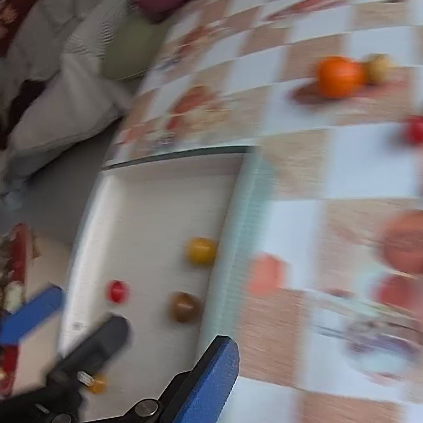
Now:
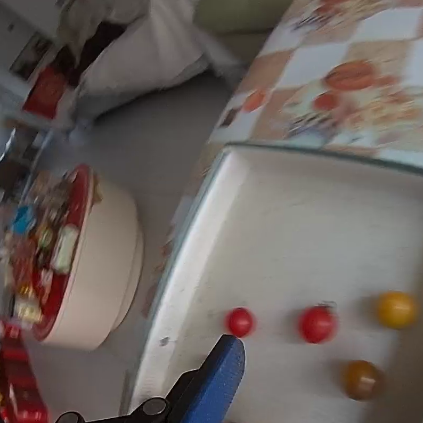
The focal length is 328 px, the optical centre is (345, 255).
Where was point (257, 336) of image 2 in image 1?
[129, 300]
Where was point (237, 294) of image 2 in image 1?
[118, 275]
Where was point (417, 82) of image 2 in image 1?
[231, 91]
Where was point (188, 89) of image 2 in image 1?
[107, 138]
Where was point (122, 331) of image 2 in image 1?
hidden
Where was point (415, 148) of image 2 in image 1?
[223, 140]
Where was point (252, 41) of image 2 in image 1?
hidden
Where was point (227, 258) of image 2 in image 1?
[112, 252]
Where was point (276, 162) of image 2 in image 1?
[135, 174]
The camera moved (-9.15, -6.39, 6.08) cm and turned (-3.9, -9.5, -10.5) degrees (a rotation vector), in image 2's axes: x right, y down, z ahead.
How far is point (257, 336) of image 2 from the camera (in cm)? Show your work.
Same point in image 1: (129, 300)
Lens distortion: too large to triangulate
Depth by eye ≈ 21.3 cm
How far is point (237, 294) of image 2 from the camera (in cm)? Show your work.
Same point in image 1: (118, 275)
Lens distortion: too large to triangulate
Depth by eye ≈ 23.1 cm
